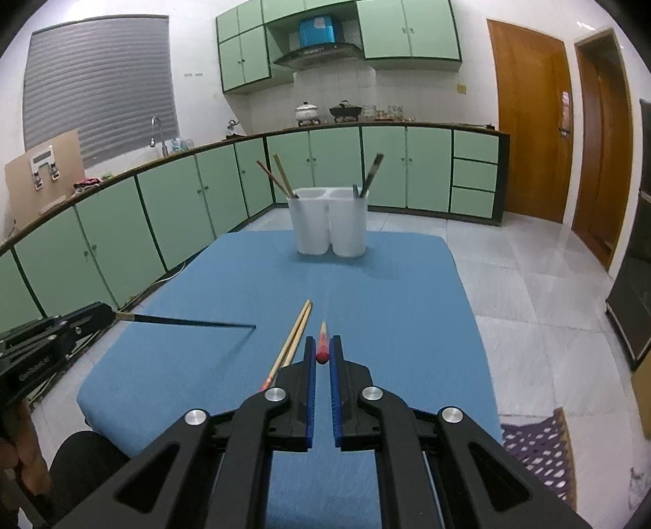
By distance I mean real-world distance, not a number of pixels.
Input: Kindly provide the distance between pixel 172,170 and pixel 189,100. No need to be exact. Write numbers in words.
Output: one hundred thirteen centimetres
Input: Kindly provide the distance between pixel 230,435 and pixel 417,164. No need to be exact. Write numbers in words.
Output: two hundred fifteen centimetres
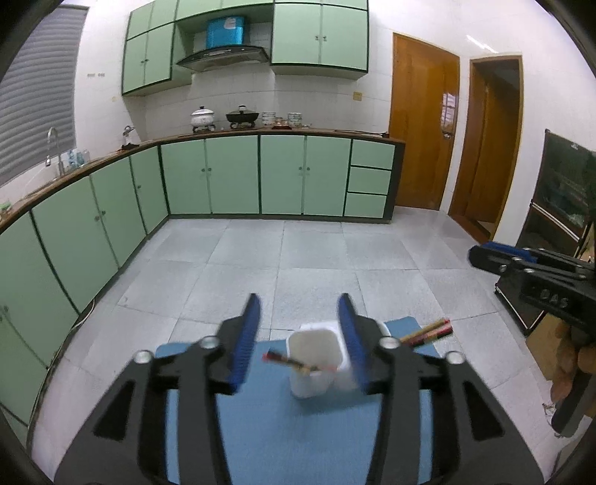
Input: Kindly provide the distance between pixel 250,254 and pixel 318,178. No need to be exact. Write numbers in words.
Output: eighty-five centimetres
Input: Kindly provide the distance between pixel 281,347 and pixel 332,112. No need to be exact. Write numbers in words.
Output: two hundred twenty-four centimetres
